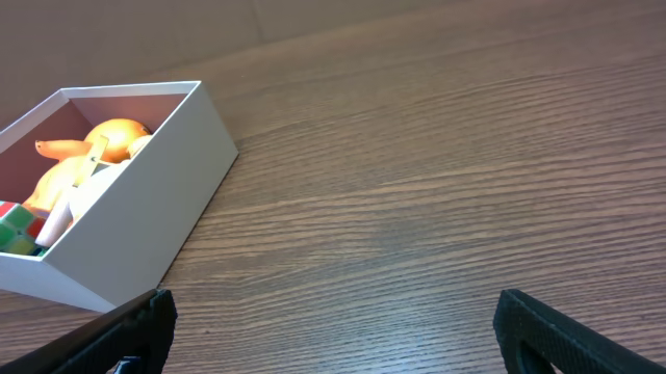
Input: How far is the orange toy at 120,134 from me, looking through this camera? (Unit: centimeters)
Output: 34.8cm
